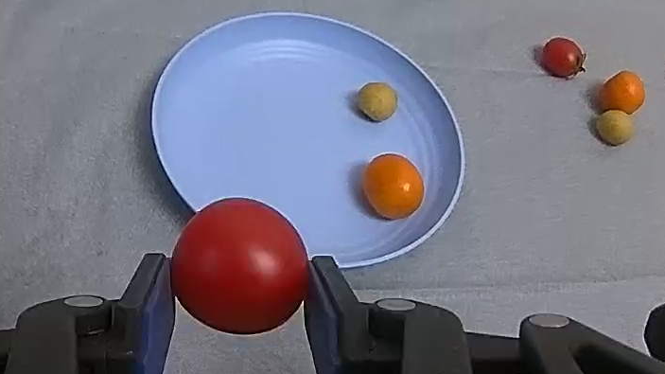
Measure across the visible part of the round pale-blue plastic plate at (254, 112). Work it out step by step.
Physical size ~ 19.7 cm
Edge pixels: (162, 73), (459, 191)
Size in pixels = sqrt((459 - 162)**2 + (191 - 73)**2) = 320 px
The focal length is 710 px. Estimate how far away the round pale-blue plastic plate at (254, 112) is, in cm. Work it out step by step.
Depth = focal length * physical size / size in pixels = 710 * 19.7 / 320 = 43.7 cm
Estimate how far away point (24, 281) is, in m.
0.36
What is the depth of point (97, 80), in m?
0.46
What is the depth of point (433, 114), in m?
0.45
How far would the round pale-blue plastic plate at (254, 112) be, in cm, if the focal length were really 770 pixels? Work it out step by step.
Depth = focal length * physical size / size in pixels = 770 * 19.7 / 320 = 47.4 cm
